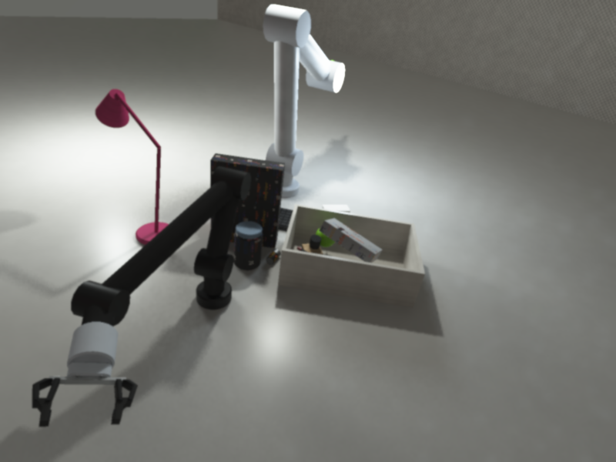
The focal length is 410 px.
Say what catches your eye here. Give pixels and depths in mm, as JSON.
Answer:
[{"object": "jar", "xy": [248, 246], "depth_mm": 1129}, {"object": "box", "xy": [350, 240], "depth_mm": 1132}]

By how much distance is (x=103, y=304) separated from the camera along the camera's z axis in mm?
735

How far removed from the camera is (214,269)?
3.192 ft

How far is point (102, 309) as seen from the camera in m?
0.732

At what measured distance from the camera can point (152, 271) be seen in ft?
2.709

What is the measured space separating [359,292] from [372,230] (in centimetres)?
25.8

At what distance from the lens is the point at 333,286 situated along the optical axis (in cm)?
112.5

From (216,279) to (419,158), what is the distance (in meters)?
1.470

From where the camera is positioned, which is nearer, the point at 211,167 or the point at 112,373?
the point at 112,373

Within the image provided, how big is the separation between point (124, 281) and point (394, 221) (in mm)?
812

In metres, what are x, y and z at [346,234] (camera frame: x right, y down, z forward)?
(0.106, 0.010, 1.137)

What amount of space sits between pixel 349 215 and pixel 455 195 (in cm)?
72.5

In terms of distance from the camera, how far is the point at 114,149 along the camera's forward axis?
69.14 inches

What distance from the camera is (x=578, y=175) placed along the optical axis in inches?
87.04

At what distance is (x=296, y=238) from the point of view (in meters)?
1.349

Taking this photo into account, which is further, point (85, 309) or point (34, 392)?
point (85, 309)

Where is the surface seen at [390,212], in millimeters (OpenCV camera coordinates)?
(318, -73, 1590)

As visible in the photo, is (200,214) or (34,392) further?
(200,214)
